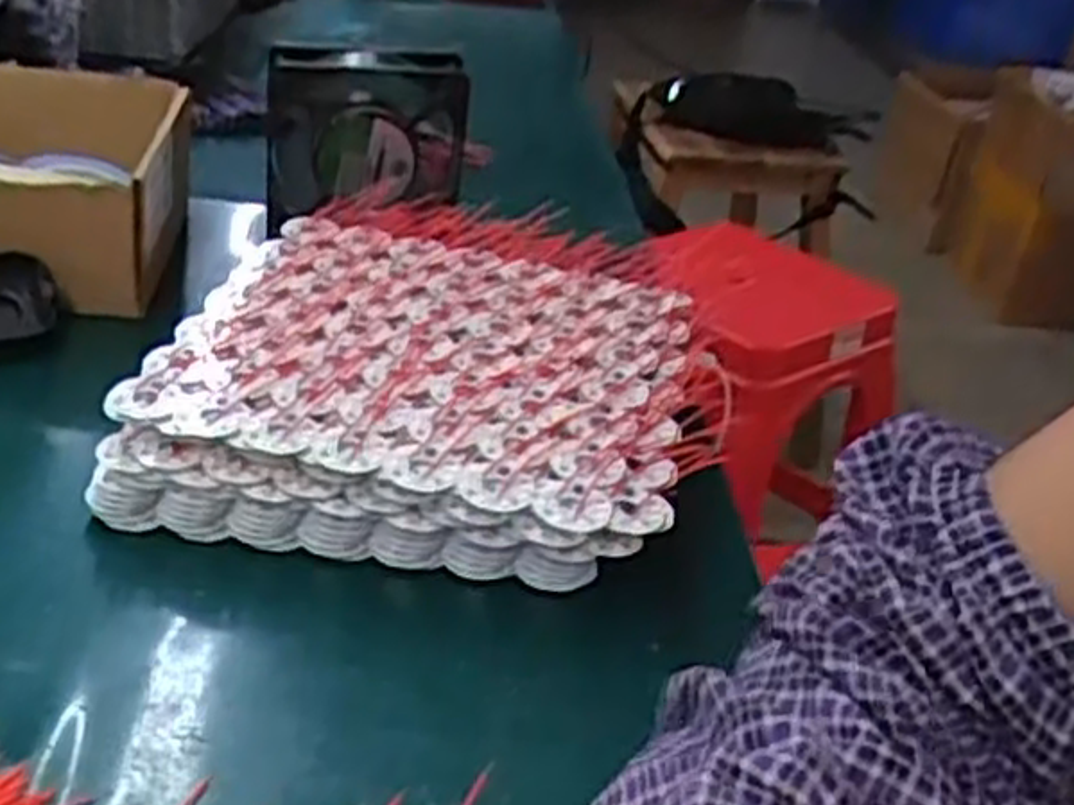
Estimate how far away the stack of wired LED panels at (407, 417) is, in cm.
60.8
